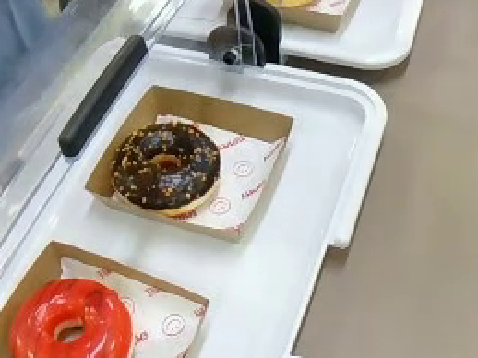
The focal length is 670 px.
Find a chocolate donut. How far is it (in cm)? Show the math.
Pixel: (167, 167)
Edges: (113, 168), (220, 168)
Size in pixels = 220 - 113 = 107 px
True size ≈ 9.0 cm
Depth = focal length * true size / size in pixels = 670 * 9.0 / 107 = 56.4 cm
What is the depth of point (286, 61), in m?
0.668
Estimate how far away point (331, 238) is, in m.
0.509
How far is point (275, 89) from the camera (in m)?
0.622
